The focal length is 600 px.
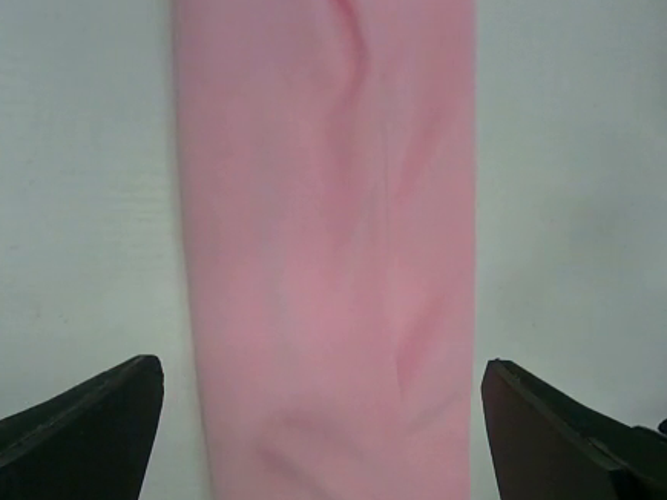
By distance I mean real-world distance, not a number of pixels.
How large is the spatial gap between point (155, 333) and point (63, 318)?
3.6 cm

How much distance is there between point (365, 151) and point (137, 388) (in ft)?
0.645

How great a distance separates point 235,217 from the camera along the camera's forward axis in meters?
0.265

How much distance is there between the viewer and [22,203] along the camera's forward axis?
21.9 centimetres

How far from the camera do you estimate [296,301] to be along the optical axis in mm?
282

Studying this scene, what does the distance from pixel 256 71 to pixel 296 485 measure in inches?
7.62

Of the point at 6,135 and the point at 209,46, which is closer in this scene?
the point at 6,135

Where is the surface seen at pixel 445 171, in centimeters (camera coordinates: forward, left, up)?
(33.3, -6.1, 4.3)

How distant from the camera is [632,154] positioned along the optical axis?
1.436 ft

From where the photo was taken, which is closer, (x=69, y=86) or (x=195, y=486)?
(x=69, y=86)

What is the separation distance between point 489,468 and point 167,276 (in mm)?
236

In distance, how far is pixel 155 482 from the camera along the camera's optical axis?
24.7cm

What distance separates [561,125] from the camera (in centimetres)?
39.2

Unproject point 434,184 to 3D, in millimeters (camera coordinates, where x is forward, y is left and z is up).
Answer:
(329, -55, 35)

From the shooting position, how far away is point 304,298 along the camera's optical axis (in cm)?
28.5

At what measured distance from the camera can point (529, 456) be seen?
10.9 cm

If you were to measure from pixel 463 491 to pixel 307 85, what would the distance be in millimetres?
248

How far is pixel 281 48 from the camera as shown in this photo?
0.274 meters

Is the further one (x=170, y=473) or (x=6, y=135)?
(x=170, y=473)

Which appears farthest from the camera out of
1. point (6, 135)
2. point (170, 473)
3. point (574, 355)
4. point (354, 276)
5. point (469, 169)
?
point (574, 355)

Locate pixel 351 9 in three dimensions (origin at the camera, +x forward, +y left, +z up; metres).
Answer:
(0.295, -0.009, 0.114)

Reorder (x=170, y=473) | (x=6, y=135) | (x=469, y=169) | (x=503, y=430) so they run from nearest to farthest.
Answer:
(x=503, y=430)
(x=6, y=135)
(x=170, y=473)
(x=469, y=169)

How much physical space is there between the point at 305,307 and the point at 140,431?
155mm
